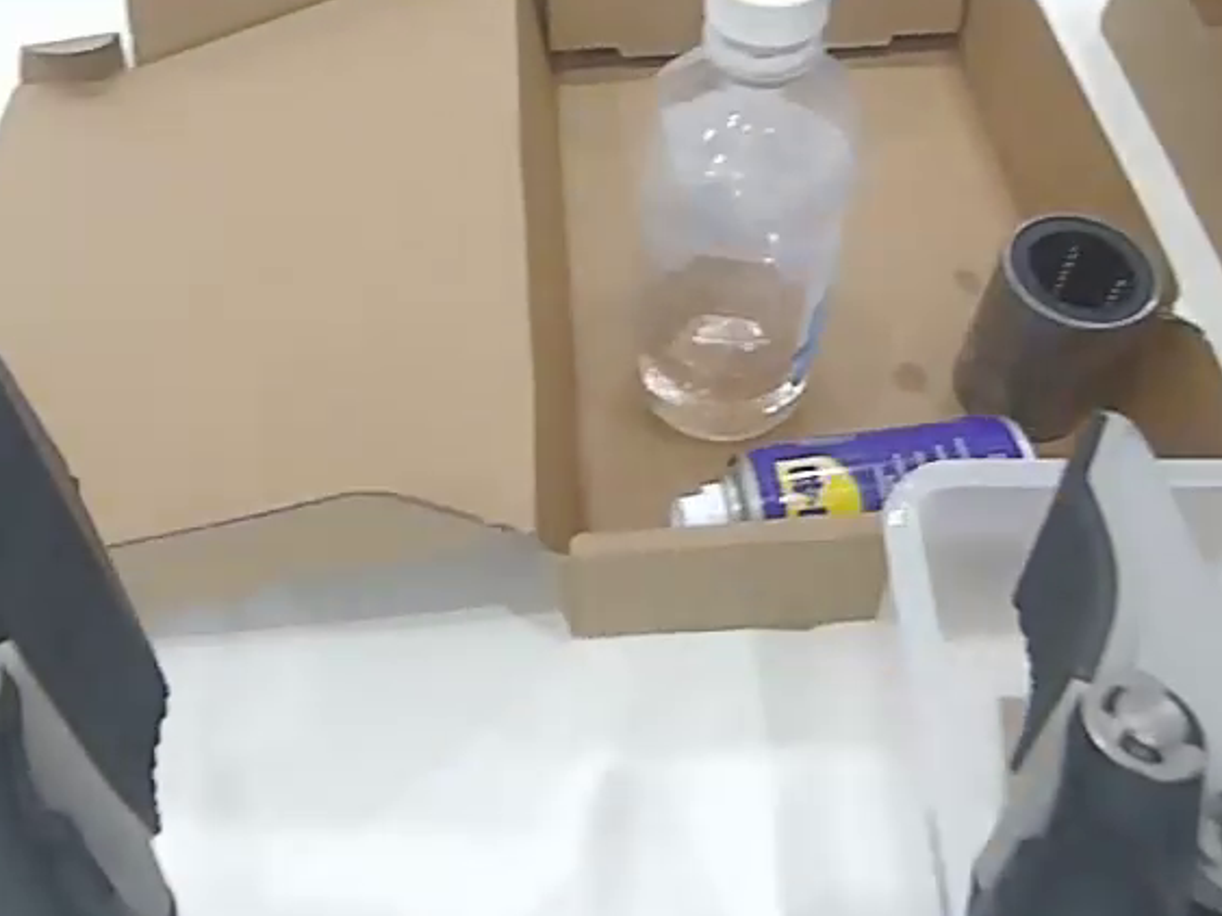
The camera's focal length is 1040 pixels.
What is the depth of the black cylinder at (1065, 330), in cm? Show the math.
Real size ≈ 4.8 cm
Endpoints: (986, 293), (1125, 358)
Apparent size = sqrt((1125 - 986)^2 + (358 - 293)^2) = 153 px
Depth = focal length * real size / apparent size = 1040 * 4.8 / 153 = 32.6 cm
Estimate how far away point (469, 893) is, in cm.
30.4
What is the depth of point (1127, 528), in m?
0.103
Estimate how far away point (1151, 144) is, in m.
0.468
